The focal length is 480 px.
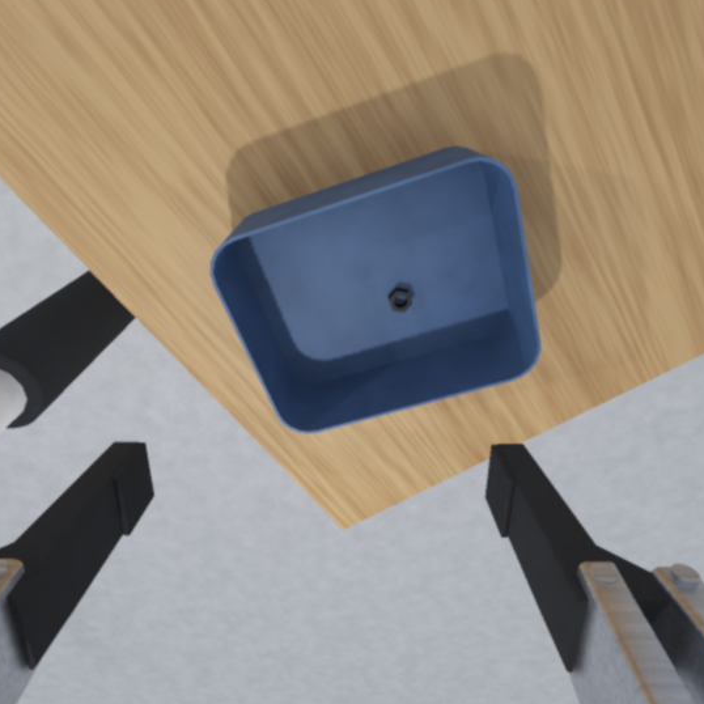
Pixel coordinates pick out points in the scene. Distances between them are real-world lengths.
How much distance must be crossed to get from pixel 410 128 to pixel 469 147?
1.96 inches

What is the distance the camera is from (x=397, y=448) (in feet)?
1.72

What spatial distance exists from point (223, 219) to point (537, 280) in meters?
0.28

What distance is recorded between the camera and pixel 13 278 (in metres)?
1.40

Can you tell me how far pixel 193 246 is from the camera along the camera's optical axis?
417 millimetres

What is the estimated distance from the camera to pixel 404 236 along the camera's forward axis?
410 mm

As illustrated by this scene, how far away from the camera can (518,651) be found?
2.29m

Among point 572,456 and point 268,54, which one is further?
point 572,456

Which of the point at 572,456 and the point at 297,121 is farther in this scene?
the point at 572,456

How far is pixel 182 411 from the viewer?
162.4cm

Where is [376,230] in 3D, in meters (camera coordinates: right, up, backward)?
(0.021, 0.104, -0.408)

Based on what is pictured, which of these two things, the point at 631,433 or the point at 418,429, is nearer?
the point at 418,429

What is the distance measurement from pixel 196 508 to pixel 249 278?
1640mm

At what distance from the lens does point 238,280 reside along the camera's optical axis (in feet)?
1.30

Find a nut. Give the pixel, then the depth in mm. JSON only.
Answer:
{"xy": [404, 304], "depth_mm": 434}

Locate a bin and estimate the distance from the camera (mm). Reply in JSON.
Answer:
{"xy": [346, 279], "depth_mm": 428}

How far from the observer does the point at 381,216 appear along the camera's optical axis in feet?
1.32

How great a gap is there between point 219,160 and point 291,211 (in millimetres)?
89

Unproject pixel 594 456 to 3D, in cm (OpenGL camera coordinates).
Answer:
(88.2, -37.8, -172.6)
